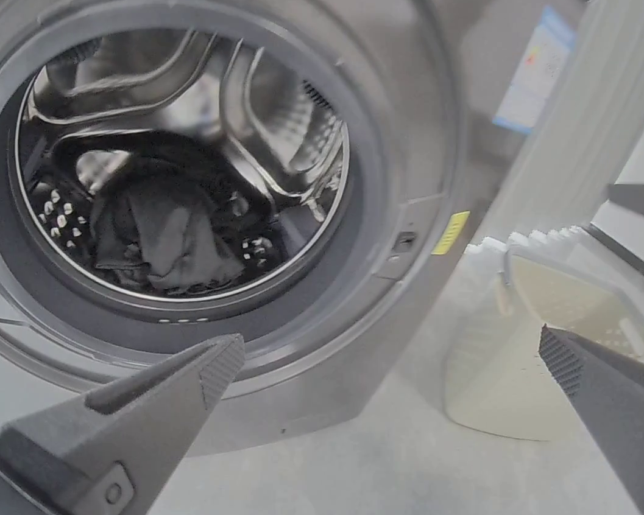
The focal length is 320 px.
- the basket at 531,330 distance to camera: 17.7 inches
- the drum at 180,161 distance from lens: 17.9 inches
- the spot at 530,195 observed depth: 45.5 inches
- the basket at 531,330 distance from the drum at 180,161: 24.1 inches
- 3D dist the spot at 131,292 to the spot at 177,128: 9.3 inches
